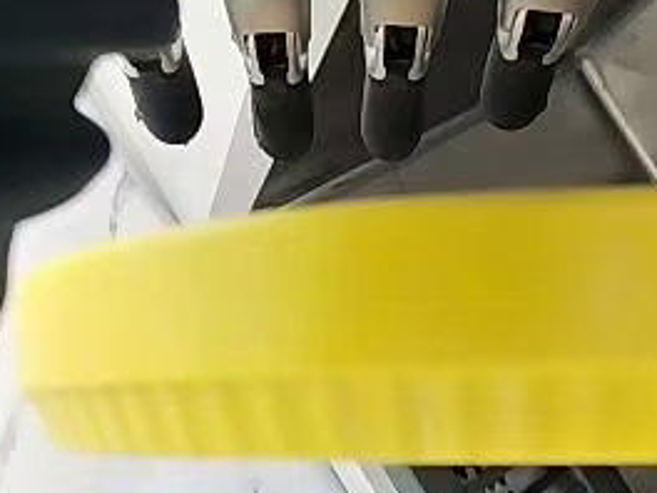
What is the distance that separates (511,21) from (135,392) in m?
0.095

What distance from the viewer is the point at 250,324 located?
4.52 inches

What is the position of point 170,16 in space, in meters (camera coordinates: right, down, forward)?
(-0.015, -0.021, 0.074)

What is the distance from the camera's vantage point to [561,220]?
10.7 cm

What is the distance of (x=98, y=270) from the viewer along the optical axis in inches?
5.25

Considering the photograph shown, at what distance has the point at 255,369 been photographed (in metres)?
0.113

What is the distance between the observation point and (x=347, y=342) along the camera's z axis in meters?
0.108

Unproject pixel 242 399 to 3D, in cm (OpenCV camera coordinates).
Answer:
(-1.3, 2.3, 11.6)

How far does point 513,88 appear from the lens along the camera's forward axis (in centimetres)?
16.3

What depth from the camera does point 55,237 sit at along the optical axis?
1.624 ft

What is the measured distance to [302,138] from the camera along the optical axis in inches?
6.92

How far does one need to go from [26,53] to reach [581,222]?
77mm

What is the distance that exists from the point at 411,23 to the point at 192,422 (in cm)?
8.7

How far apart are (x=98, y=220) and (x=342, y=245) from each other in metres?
0.413

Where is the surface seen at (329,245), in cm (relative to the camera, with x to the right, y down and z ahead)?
(0.0, 0.0, 12.4)

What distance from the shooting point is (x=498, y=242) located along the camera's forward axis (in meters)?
0.105
